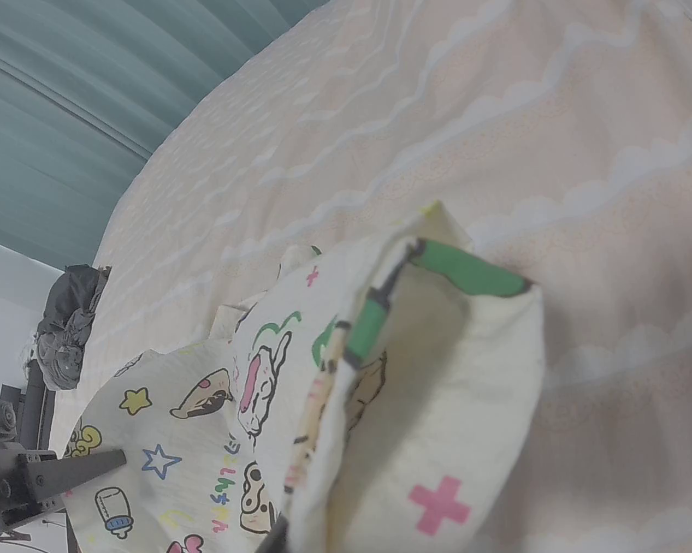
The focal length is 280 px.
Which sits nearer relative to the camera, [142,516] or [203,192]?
[142,516]

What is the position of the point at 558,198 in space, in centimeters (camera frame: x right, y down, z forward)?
(10.7, -4.3, 12.5)

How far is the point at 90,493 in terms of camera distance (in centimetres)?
13.4

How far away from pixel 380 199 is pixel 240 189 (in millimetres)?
225

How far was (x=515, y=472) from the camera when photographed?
9.4 centimetres

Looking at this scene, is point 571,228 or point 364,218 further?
point 364,218

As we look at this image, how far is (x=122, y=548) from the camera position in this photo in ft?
0.39

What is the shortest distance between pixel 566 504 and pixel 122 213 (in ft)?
4.85

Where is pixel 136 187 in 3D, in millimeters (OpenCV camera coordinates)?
(-904, -430, 1055)

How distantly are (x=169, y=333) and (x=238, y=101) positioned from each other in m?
0.60

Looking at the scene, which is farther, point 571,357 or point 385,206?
point 385,206

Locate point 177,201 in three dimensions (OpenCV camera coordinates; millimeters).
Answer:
(-332, -161, 515)

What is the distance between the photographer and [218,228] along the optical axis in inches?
13.26

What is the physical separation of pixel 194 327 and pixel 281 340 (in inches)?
7.53

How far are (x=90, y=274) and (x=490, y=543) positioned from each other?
116.1cm

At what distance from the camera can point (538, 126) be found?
0.454 ft

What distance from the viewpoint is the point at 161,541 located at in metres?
0.14

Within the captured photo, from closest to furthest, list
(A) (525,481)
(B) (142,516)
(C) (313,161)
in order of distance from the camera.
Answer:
1. (A) (525,481)
2. (B) (142,516)
3. (C) (313,161)

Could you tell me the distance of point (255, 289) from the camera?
0.791 ft

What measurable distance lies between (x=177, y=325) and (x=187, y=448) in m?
0.16

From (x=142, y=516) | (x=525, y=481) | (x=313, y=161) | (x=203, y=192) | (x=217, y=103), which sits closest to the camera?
(x=525, y=481)

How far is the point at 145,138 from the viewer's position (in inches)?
51.79

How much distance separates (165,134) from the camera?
1.35 m
